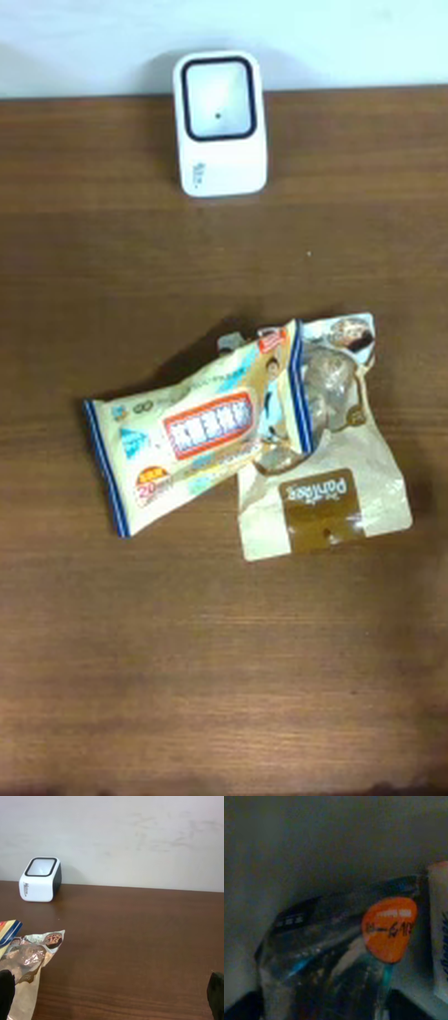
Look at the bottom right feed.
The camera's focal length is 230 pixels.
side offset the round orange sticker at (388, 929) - 0.8 inches right.
